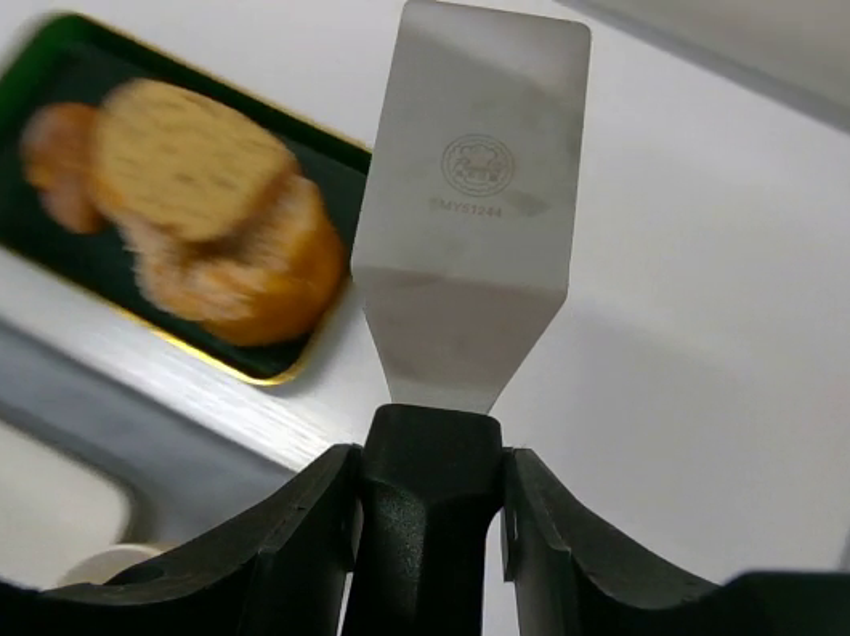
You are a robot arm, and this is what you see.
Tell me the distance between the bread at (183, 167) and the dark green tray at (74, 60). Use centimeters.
23.8 cm
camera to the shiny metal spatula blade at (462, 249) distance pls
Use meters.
0.182 m
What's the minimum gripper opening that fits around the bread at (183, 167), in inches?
3.1 in
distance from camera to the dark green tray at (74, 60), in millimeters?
474 mm
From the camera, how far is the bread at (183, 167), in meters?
0.336 m
